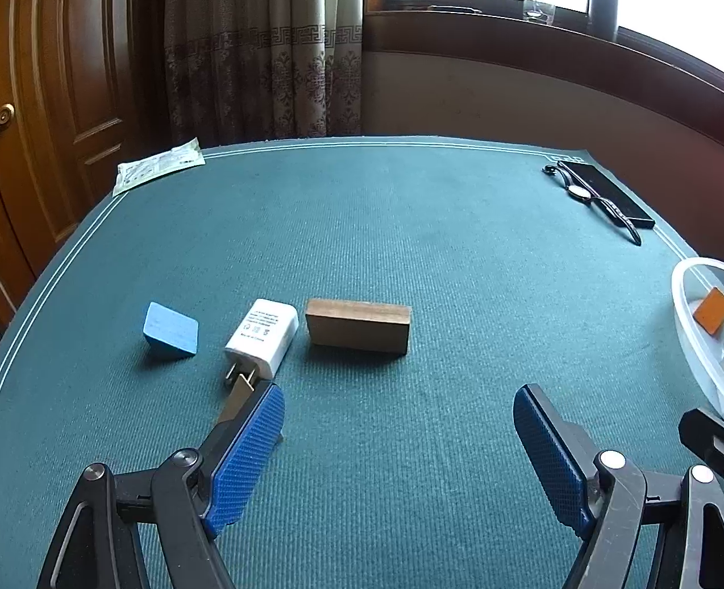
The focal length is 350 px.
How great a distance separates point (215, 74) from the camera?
2.505 ft

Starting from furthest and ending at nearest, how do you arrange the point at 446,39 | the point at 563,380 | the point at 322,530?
1. the point at 446,39
2. the point at 563,380
3. the point at 322,530

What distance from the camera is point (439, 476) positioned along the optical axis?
0.151 m

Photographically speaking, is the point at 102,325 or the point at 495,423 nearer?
the point at 495,423

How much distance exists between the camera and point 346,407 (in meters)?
0.182

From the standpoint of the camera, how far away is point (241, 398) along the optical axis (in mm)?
162

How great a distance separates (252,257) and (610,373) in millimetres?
283

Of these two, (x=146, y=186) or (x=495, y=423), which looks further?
(x=146, y=186)

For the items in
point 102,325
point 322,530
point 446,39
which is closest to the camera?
point 322,530

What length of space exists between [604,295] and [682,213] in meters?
0.581

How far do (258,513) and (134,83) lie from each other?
1.223m

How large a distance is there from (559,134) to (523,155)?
10.25 inches

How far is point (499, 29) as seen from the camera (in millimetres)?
538

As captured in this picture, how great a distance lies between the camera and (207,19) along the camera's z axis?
2.161ft

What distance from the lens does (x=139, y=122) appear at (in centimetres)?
87.3

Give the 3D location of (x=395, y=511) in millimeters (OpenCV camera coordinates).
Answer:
(13, 100, 139)

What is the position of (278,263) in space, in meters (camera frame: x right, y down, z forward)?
(-0.067, -0.025, 0.272)

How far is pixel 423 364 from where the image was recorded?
0.660 ft

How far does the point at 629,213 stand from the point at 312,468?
0.433m

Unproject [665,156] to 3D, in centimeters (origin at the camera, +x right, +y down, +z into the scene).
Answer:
(61.4, -28.8, 47.3)

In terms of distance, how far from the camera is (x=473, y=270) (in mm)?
263

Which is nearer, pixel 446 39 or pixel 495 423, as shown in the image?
pixel 495 423

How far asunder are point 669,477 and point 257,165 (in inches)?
18.70
